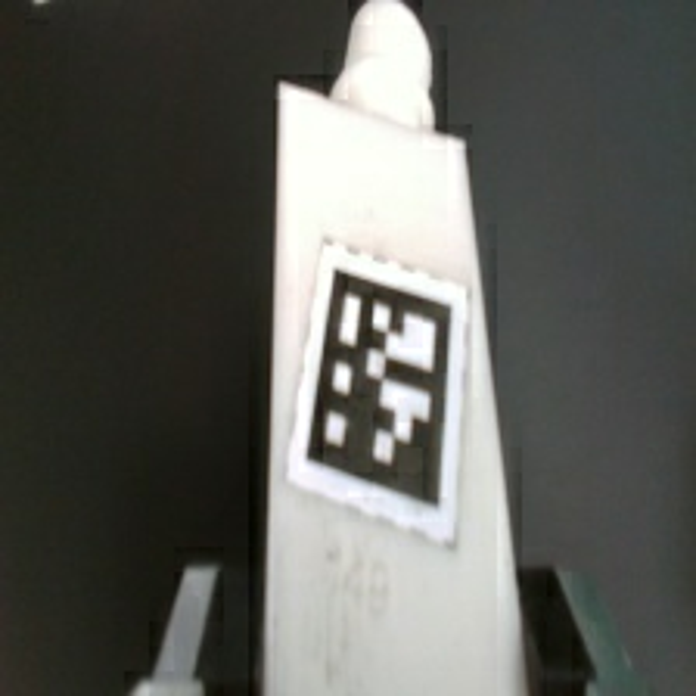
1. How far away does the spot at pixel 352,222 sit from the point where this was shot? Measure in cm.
about 8.6 cm
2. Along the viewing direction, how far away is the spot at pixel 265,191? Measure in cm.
about 16.5 cm
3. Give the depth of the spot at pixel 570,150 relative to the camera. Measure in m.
about 0.184 m
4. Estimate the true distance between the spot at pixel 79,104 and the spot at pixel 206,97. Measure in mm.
about 41 mm
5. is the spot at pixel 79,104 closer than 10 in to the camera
yep
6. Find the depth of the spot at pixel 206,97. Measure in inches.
about 6.7 in
